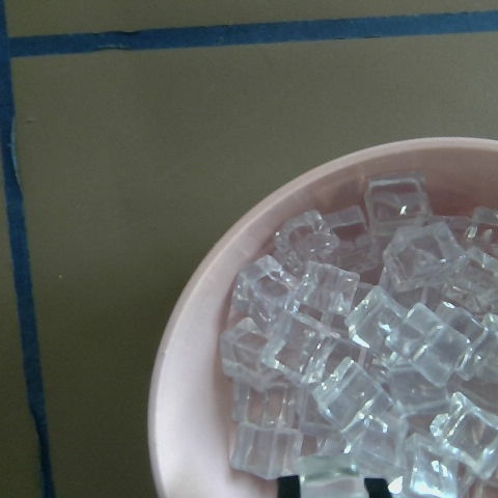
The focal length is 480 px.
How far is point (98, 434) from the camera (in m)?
0.27
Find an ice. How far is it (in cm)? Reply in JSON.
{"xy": [395, 199], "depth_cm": 18.9}
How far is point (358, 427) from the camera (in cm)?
20.6
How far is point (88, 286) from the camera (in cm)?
26.1
